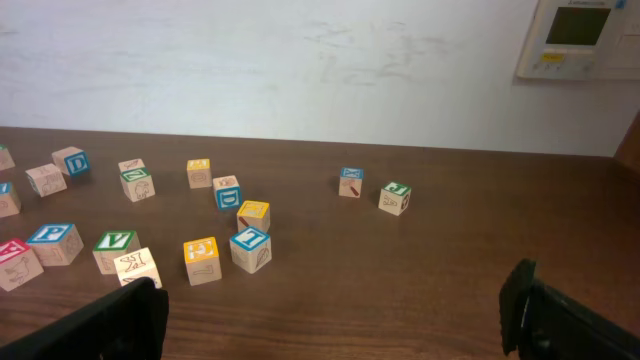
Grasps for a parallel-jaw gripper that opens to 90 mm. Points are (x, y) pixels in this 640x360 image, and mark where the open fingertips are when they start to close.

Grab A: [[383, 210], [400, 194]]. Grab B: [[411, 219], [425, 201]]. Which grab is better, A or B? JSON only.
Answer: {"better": "A", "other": "misses"}

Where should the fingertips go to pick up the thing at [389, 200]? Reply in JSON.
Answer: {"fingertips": [[377, 195], [411, 210]]}

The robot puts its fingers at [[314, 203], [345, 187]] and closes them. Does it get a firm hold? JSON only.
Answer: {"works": false, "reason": "finger_hits_object"}

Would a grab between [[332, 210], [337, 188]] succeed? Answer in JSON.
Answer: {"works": false, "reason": "finger_hits_object"}

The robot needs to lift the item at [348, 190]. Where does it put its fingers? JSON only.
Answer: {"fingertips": [[328, 185], [370, 186]]}

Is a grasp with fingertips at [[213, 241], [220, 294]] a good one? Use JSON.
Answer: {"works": true}

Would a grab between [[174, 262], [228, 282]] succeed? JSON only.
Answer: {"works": true}

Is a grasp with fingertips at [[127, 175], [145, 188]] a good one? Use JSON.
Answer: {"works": false, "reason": "finger_hits_object"}

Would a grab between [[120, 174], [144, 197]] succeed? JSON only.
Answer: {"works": true}

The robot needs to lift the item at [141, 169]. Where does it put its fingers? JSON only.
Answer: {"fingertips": [[114, 190], [156, 178]]}

